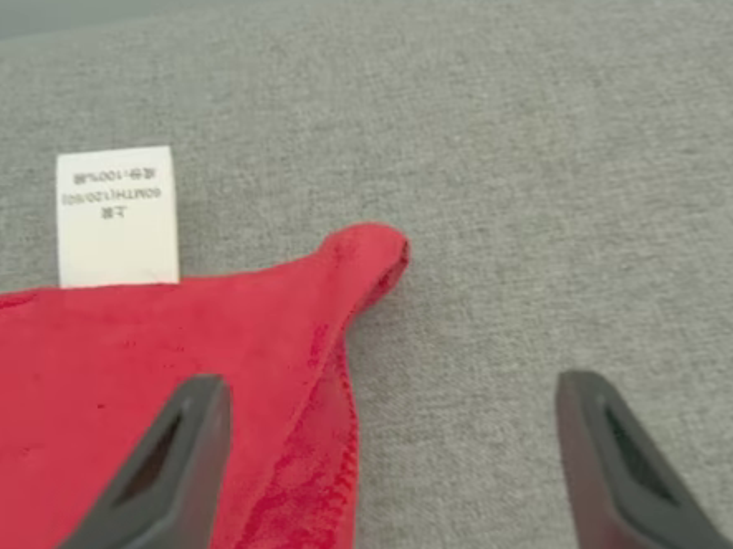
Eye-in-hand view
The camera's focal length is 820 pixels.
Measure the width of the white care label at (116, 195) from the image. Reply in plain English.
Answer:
The estimated width of the white care label at (116, 195) is 2.6 cm.
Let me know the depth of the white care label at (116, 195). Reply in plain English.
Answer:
The estimated depth of the white care label at (116, 195) from the camera is 18.4 cm.
